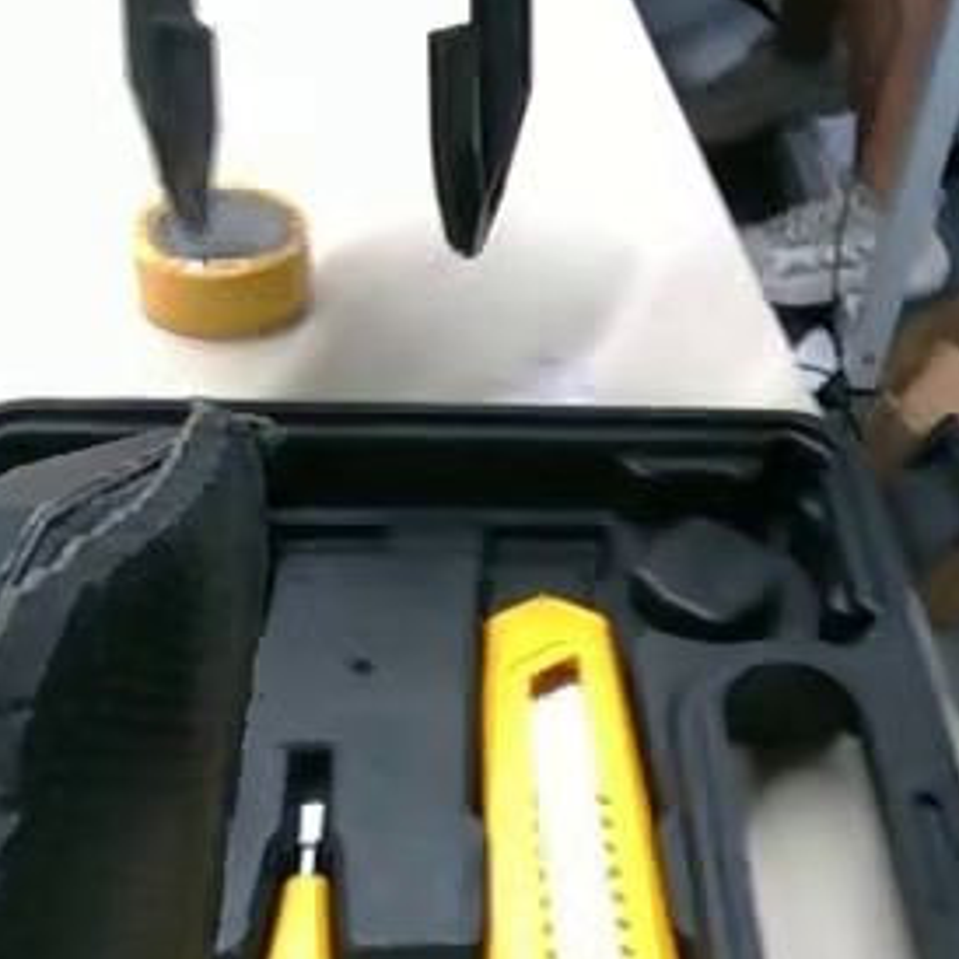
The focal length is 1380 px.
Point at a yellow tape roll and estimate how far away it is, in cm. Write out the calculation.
Location: (236, 281)
Edge pixels: (136, 275), (306, 251)
Span in pixels = sqrt((306 - 136)^2 + (275 - 251)^2) = 172 px
Physical span ≈ 4.5 cm
Depth = focal length * physical span / span in pixels = 1380 * 4.5 / 172 = 36.1 cm
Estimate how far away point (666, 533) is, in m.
0.298
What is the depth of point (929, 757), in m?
0.254
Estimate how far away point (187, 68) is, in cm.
32.5
